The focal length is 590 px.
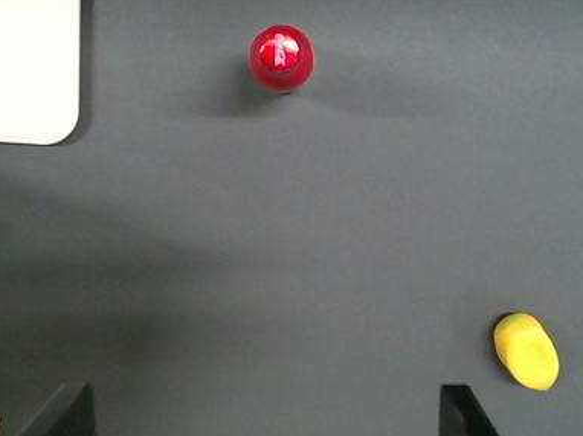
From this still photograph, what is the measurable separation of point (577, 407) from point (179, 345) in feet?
1.456

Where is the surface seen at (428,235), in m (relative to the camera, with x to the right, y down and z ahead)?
(0.142, 0.018, 0.613)

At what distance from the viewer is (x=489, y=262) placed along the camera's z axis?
2.036 feet

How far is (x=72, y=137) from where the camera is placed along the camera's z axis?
58.6cm

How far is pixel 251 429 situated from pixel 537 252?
14.25 inches

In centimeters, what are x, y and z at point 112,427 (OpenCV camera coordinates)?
(-19.4, 22.7, 64.4)

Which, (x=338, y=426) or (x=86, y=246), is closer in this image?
(x=86, y=246)

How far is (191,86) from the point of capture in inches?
22.82

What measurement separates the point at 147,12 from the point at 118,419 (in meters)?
0.428

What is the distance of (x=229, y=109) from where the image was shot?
0.585m

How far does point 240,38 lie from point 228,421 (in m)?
0.405

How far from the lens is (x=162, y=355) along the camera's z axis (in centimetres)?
63.1

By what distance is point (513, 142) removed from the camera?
59.8 cm

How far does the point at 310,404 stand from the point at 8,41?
0.484 meters

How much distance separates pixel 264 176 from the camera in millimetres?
598

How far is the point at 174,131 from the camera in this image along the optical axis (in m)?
0.587

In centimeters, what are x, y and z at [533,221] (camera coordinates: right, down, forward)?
(25.4, 0.4, 61.4)

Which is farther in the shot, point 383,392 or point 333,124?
point 383,392

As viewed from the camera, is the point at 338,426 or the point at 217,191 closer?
the point at 217,191

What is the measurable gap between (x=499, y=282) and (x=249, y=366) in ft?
0.922

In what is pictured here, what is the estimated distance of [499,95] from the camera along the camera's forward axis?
1.931 ft
